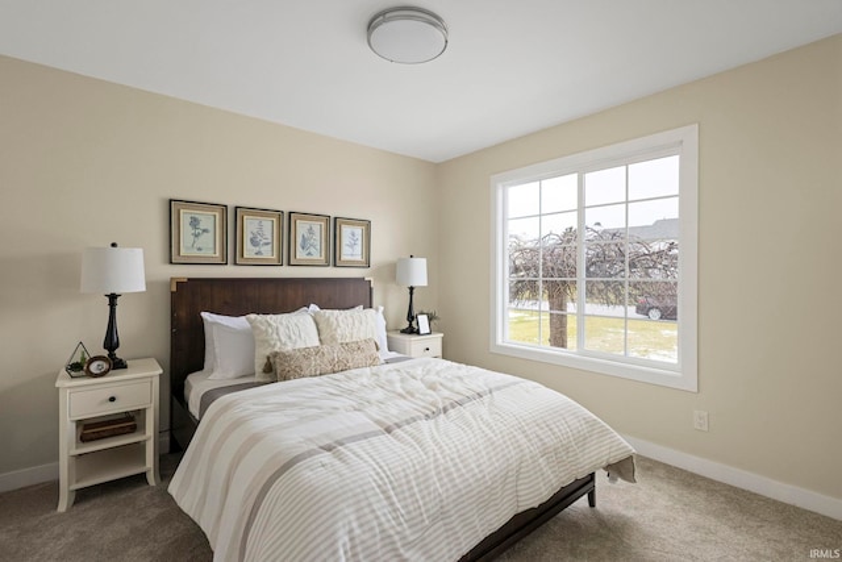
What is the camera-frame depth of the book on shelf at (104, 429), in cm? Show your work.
Opposite edges: (79, 433), (136, 421)
Actual size across the view: about 33.8 cm
Size in the image = sqrt((136 - 79)^2 + (433 - 421)^2) = 58 px
Focal length: about 410 px
Depth = focal length * actual size / size in the image = 410 * 33.8 / 58 = 238.9 cm
